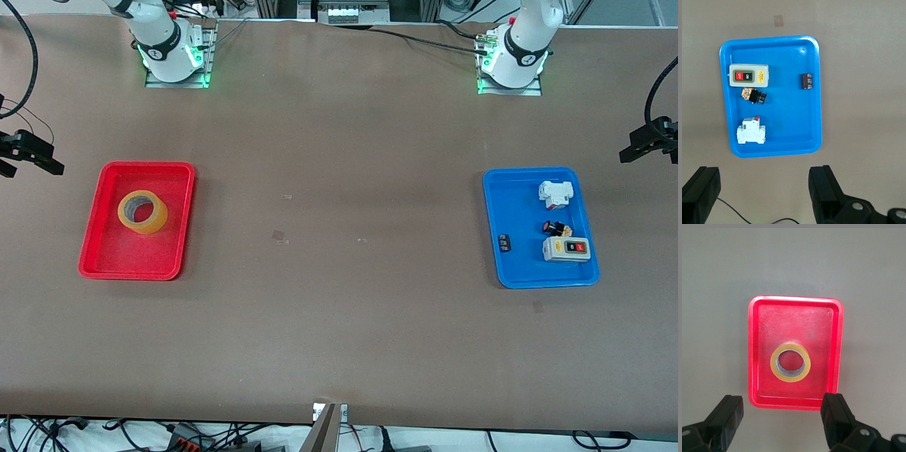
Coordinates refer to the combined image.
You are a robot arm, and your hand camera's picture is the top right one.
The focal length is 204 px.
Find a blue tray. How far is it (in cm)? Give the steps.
Position in the image: (792, 119)
Edges: (768, 38), (776, 155)
Span in the image = √((776 − 768)² + (155 − 38)²) = 117 px
True span ≈ 33.2 cm
Distance = focal length × true span ÷ span in the image = 204 × 33.2 ÷ 117 = 57.9 cm
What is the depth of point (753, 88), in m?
0.575
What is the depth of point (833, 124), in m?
0.609
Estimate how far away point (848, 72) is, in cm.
58.0
